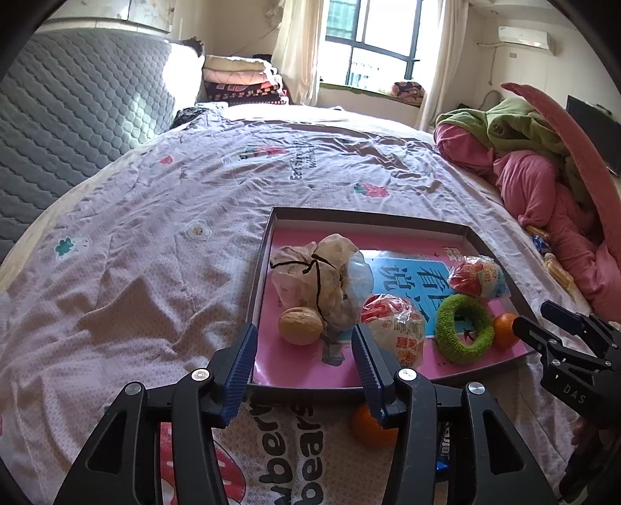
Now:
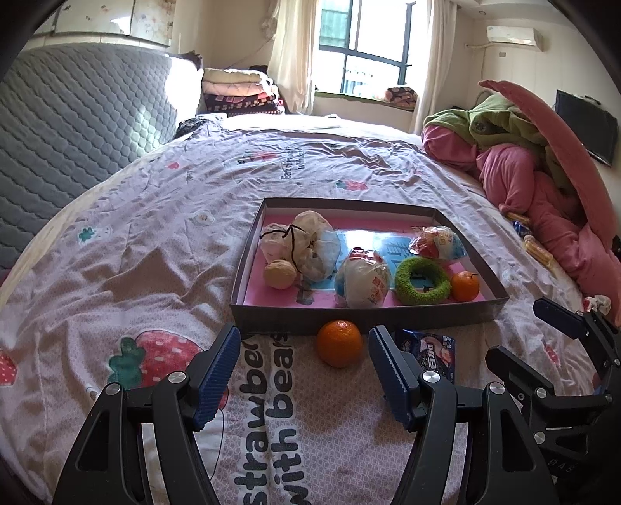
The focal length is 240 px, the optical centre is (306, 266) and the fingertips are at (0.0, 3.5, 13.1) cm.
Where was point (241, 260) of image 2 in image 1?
[250, 301]
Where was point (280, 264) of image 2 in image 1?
[302, 315]
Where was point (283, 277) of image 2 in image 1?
[307, 334]
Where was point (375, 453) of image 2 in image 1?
out of view
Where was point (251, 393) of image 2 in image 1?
[273, 483]
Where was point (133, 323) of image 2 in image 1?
[115, 385]
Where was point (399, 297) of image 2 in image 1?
[443, 352]
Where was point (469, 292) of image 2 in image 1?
[510, 338]
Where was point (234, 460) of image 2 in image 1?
out of view
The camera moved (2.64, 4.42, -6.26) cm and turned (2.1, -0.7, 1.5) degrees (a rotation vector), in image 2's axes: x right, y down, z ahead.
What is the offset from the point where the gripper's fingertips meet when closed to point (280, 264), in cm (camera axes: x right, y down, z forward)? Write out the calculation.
In image 1: (302, 315)
Lens distortion: small
Without the rotation = (302, 315) rotated by (-2.1, 0.7, -1.5) degrees = (306, 324)
Disparity in y = 324 - 264 = 60 px
Pixels from centre = 324 - 266 = 58 px
Depth = (focal length * move down - pixels from centre * move ahead) / disparity = (240 * 4.42 - 58 * (-6.26)) / 60 = (1060.8 - (-363.08)) / 60 = 1423.88 / 60 = 23.7 cm
Right of the camera = (x - centre x) * depth / focal length = (280 - 306) * 23.7 / 240 = -2.6 cm
Down from the camera = (y - centre y) * depth / focal length = (264 - 266) * 23.7 / 240 = -0.2 cm
Offset = (right, down, depth) - fingertips = (-2.6, -0.2, 23.7) - (0.0, 3.5, 13.1) = (-2.6, -3.7, 10.6) cm
Between the fingers? no
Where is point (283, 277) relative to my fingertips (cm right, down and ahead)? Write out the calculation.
In image 1: (307, 334)
Lens distortion: small
Without the rotation = (307, 334) rotated by (-2.1, 0.7, -1.5) degrees = (312, 344)
Disparity in y = 344 - 277 = 67 px
Pixels from centre = 344 - 266 = 78 px
Depth = (focal length * move down - pixels from centre * move ahead) / disparity = (240 * 4.42 - 78 * (-6.26)) / 67 = (1060.8 - (-488.28)) / 67 = 1549.08 / 67 = 23.1 cm
Right of the camera = (x - centre x) * depth / focal length = (283 - 306) * 23.1 / 240 = -2.2 cm
Down from the camera = (y - centre y) * depth / focal length = (277 - 266) * 23.1 / 240 = 1.1 cm
Offset = (right, down, depth) - fingertips = (-2.2, 1.1, 23.1) - (0.0, 3.5, 13.1) = (-2.2, -2.4, 10.0) cm
Between the fingers? no
